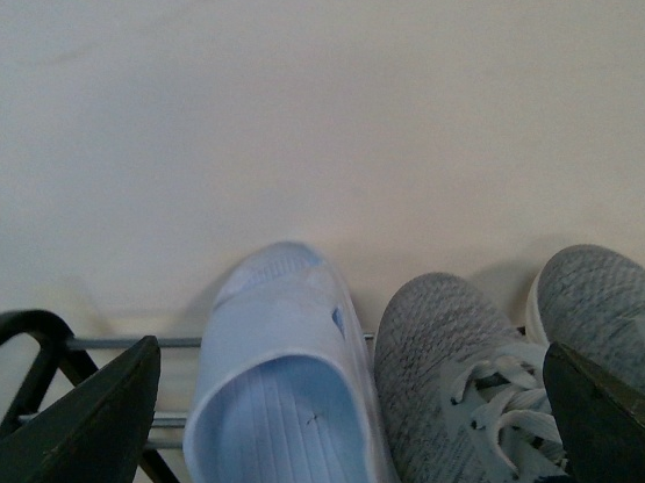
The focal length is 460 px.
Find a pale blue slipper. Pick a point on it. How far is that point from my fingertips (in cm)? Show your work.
Where the fingertips would meet: at (351, 353), depth ≈ 10.0 cm
Pale blue slipper: at (281, 396), depth ≈ 25.0 cm
Ahead = object depth − fingertip depth = 25.0 − 10.0 = 15.0 cm
Right of the fingertips ≈ -2.6 cm
Down from the fingertips ≈ 5.7 cm
Straight-line distance = √(ahead² + right² + down²) = √(15.0² + (-2.6)² + 5.7²) = 16.3 cm
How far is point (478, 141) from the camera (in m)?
0.261
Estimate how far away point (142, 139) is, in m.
0.262
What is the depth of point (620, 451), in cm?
7.8
